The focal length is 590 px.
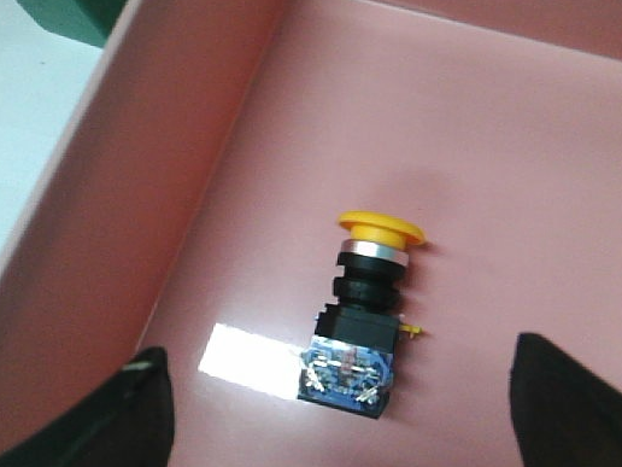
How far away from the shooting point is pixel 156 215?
0.250 m

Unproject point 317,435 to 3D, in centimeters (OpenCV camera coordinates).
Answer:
(0.3, 8.3, 24.8)

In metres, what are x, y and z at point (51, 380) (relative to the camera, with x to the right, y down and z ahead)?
(-0.092, 0.052, 0.218)

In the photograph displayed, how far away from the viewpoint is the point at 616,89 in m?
0.279

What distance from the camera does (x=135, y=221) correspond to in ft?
0.782

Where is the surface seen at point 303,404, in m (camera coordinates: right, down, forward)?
(-0.003, 0.072, 0.252)

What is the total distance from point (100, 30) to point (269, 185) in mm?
120

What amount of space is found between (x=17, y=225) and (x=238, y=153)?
0.395 ft

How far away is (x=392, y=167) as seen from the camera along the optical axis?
278 mm

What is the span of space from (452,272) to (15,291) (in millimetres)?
170

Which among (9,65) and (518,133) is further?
(9,65)

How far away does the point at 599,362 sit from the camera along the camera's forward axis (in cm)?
24.5

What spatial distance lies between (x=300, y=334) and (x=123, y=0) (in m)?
0.192

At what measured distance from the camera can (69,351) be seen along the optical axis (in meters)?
0.222

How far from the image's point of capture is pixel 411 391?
0.249 meters

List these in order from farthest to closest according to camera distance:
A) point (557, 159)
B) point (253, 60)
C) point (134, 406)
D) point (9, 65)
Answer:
point (9, 65) → point (253, 60) → point (557, 159) → point (134, 406)

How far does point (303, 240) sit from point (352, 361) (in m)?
0.069

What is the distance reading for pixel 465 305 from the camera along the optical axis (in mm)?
257

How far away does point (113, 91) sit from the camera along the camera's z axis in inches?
7.99

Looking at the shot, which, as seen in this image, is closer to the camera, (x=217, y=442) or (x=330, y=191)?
(x=217, y=442)

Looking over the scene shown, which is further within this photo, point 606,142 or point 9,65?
point 9,65

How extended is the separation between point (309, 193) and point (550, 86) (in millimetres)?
128

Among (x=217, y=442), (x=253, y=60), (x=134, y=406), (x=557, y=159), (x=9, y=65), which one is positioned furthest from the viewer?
(x=9, y=65)
